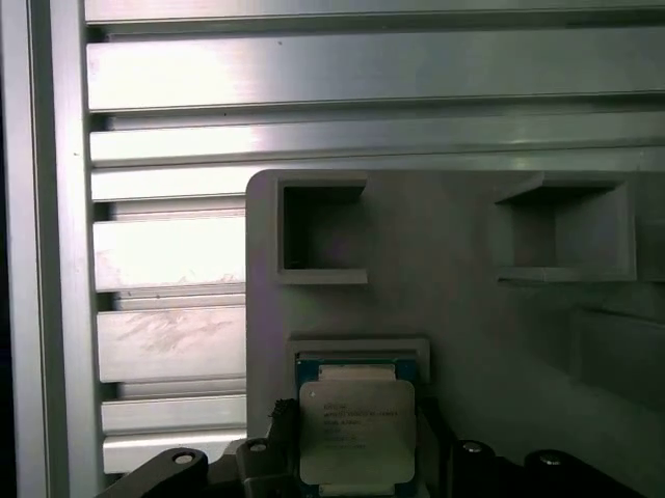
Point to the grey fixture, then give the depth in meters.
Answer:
[456, 312], 0.178 meters

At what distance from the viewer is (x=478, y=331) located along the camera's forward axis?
0.18 metres

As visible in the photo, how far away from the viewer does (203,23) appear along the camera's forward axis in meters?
0.18

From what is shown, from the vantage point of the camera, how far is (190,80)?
7.21 inches

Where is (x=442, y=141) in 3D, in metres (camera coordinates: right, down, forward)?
(0.051, -0.051, 0.186)

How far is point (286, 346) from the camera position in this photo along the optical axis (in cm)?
16.8

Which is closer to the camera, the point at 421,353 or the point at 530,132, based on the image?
the point at 421,353

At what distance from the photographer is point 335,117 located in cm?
18.6

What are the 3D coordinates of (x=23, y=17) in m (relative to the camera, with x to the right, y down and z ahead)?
(-0.136, -0.105, 0.181)

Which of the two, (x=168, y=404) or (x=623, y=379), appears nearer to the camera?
(x=623, y=379)

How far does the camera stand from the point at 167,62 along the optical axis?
183 mm

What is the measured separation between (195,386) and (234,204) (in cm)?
8.2

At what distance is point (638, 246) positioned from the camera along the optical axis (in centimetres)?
18.1

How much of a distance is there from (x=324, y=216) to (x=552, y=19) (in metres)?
0.14

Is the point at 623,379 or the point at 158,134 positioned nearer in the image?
the point at 623,379

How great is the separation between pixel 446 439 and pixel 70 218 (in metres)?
0.17

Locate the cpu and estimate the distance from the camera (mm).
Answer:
[356,427], 150 mm

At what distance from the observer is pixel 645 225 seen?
0.597 feet

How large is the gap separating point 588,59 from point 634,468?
0.609 ft
